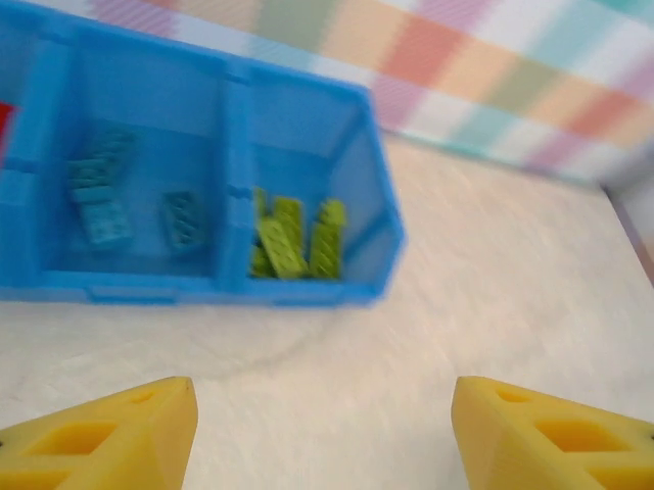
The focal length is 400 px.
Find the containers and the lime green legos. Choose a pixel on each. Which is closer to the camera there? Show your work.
Containers: at (205, 292), depth ≈ 33.9 cm
Lime green legos: at (291, 240), depth ≈ 42.7 cm
Compare the depths: 33.9 < 42.7
Closer: containers
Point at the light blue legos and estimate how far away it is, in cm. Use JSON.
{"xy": [103, 195], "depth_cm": 36.6}
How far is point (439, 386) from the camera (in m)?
0.44
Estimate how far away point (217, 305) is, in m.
0.39
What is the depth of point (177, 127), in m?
0.46
